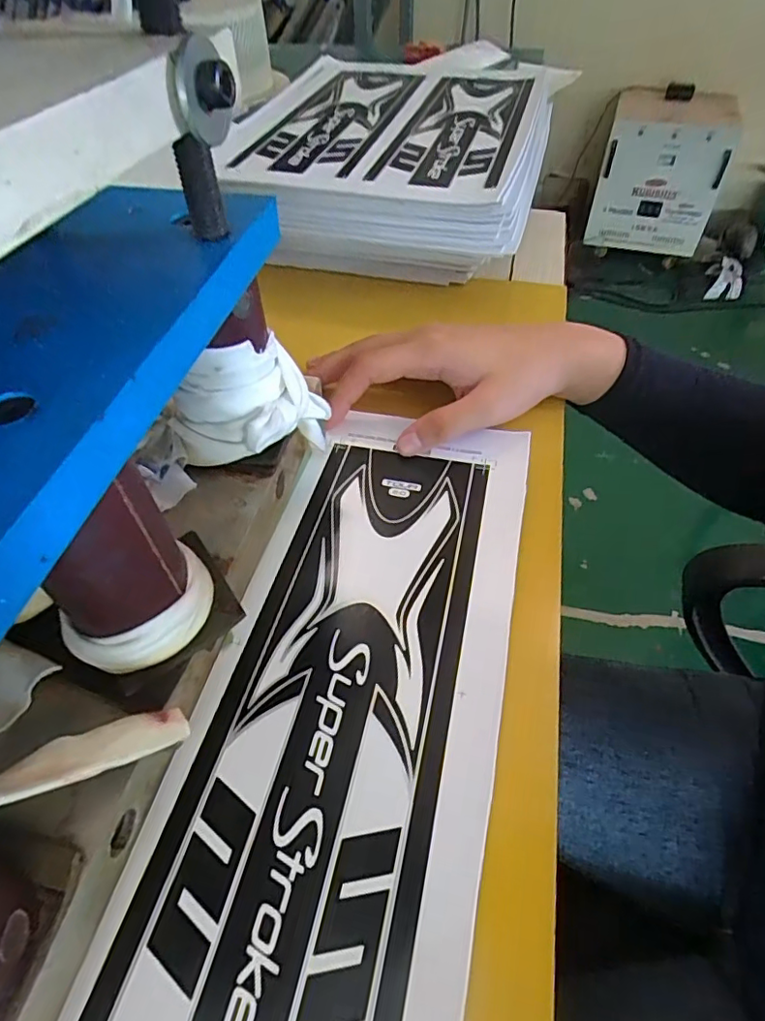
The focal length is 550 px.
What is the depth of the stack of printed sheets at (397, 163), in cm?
51.1
